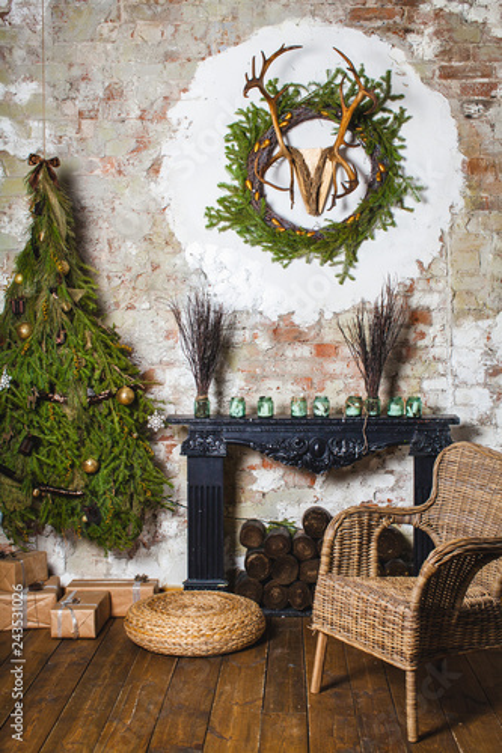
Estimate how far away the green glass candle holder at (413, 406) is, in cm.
353.3
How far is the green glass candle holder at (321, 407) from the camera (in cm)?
352.3
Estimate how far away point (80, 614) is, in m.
3.264
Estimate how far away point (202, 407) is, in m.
3.500
